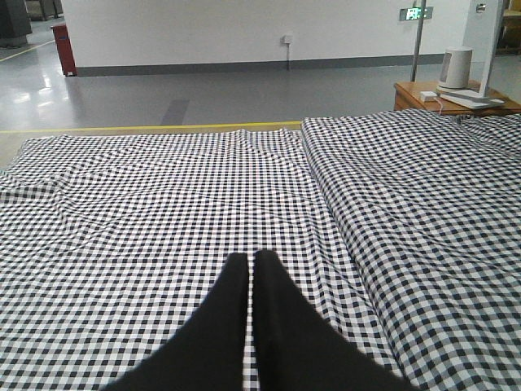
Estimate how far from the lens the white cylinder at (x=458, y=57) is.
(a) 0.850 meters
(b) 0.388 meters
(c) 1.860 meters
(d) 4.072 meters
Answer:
(c) 1.860 meters
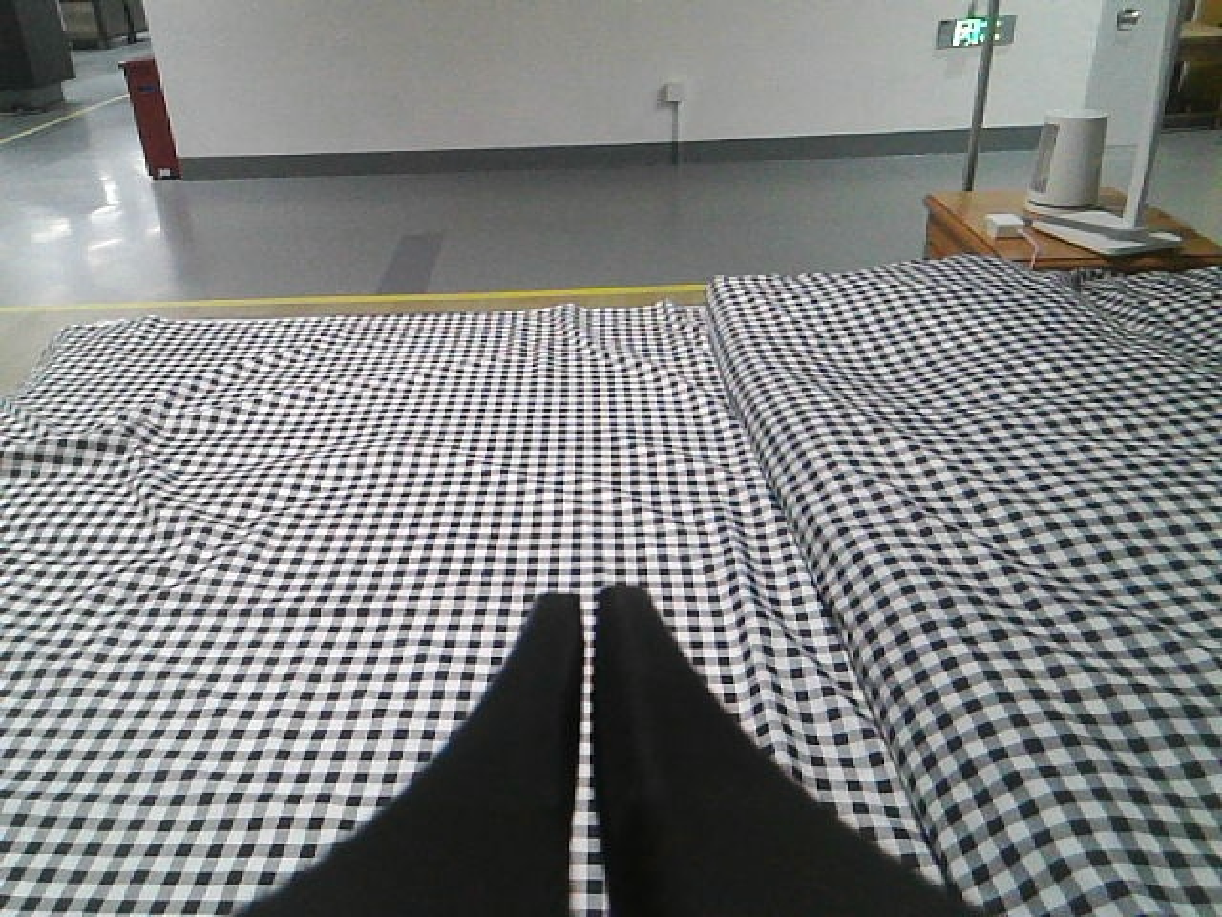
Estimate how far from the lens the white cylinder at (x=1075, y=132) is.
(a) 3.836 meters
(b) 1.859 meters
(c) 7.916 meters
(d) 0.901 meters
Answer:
(b) 1.859 meters
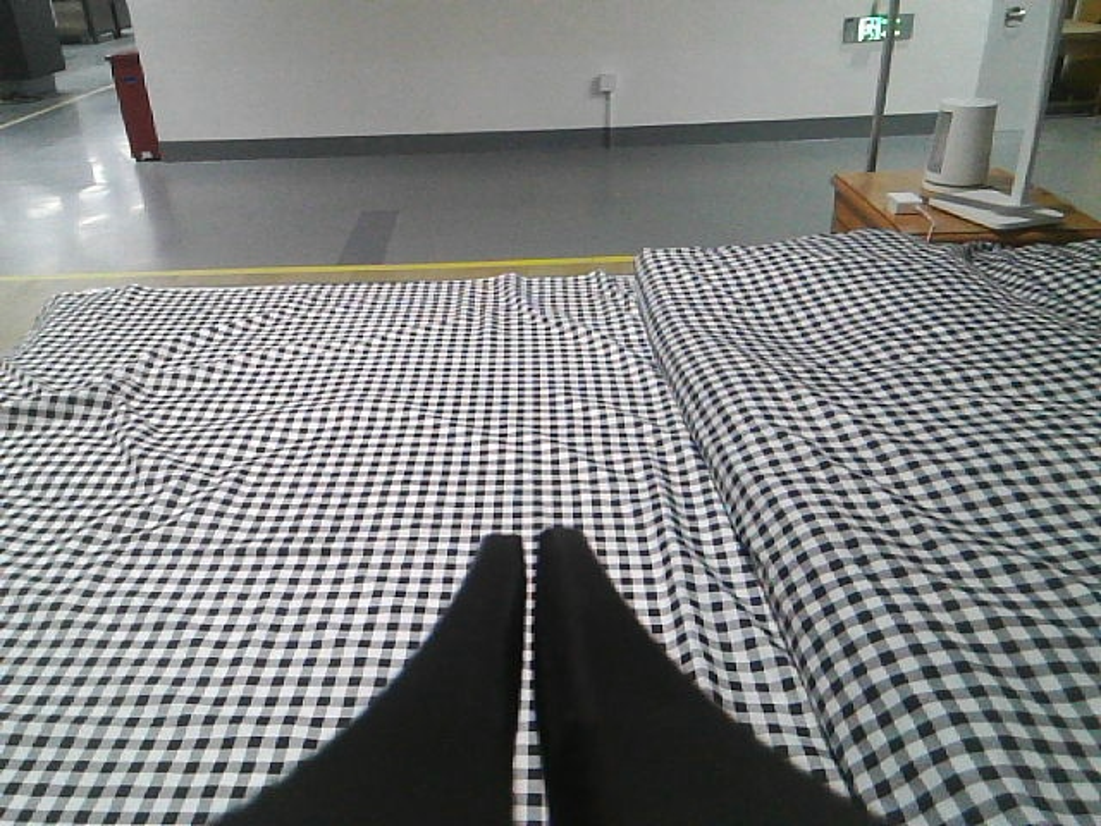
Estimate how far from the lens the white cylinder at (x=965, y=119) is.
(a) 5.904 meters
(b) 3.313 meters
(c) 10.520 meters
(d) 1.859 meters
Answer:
(d) 1.859 meters
